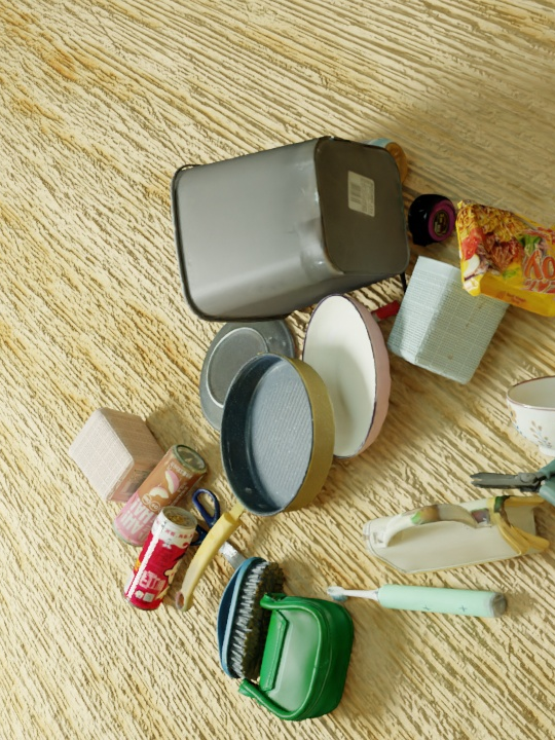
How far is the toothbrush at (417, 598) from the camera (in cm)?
101.1
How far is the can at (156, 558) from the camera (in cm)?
123.1
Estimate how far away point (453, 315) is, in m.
0.983
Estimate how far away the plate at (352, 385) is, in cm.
109.9
